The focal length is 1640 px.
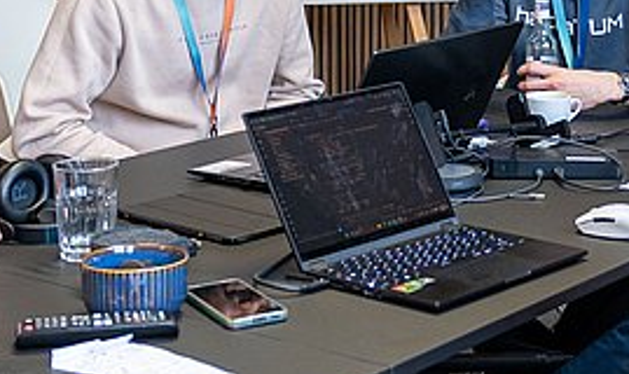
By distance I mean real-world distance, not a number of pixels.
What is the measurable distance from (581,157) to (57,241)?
1069 mm

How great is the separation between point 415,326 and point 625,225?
0.60m

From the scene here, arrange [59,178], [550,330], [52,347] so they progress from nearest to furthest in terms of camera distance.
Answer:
[52,347], [59,178], [550,330]

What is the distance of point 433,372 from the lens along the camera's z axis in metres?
3.43

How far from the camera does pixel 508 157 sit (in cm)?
323

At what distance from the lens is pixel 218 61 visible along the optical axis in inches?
158

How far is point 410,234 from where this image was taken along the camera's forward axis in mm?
2684

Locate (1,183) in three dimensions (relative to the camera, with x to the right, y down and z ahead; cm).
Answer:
(-51, -1, 276)

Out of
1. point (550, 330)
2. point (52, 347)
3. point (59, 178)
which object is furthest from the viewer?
point (550, 330)

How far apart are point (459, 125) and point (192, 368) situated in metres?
1.52

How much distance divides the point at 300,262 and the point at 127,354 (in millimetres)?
448

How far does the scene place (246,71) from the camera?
4079 millimetres

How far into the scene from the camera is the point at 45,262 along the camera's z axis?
2642 millimetres

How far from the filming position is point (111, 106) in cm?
397

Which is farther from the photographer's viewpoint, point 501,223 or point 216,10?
point 216,10

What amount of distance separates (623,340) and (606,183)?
484 millimetres

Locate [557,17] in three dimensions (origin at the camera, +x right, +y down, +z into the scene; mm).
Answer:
(623, -434, 4165)

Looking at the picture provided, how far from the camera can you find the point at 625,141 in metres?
3.58

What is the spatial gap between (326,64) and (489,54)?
134 inches

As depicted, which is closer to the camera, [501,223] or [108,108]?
[501,223]

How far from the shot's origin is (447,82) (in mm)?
3276

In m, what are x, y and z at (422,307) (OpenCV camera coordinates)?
(0.15, 0.17, 2.33)
